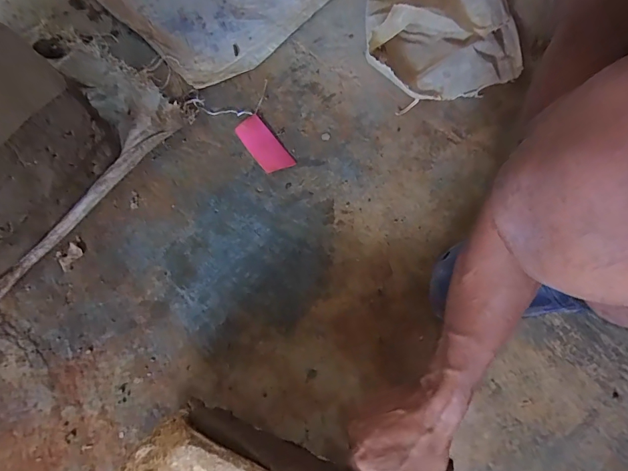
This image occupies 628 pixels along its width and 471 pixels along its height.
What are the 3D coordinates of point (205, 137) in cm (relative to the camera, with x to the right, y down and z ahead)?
(-17.2, -15.6, 62.6)

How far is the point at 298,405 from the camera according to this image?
50.1 centimetres

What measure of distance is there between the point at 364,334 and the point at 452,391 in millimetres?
162

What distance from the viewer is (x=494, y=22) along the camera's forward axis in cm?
59.6

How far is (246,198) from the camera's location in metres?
0.590

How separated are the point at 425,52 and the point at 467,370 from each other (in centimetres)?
51.6

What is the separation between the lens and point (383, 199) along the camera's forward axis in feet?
1.898

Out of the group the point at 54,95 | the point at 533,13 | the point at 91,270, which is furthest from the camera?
the point at 533,13

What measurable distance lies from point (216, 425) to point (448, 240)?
1.231 feet

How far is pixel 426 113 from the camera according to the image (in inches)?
24.16

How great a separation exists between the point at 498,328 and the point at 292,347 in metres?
0.259

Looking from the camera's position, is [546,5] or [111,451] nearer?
[111,451]

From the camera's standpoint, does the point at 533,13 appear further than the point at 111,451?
Yes

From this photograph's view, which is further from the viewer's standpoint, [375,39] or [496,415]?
[375,39]

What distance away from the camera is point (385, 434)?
37.9cm

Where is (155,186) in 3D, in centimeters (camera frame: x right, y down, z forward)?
(-24.1, -7.6, 60.2)

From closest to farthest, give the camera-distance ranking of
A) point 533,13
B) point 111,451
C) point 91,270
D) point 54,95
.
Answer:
point 54,95
point 111,451
point 91,270
point 533,13

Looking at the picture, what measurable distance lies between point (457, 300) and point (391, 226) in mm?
191

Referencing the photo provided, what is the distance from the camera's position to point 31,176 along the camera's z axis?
0.483 meters

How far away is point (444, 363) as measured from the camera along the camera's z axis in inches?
15.05

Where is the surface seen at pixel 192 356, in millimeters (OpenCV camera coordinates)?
(-161, 161, 526)

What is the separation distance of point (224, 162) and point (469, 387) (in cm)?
45.2

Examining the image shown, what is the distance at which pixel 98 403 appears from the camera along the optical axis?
0.510 meters
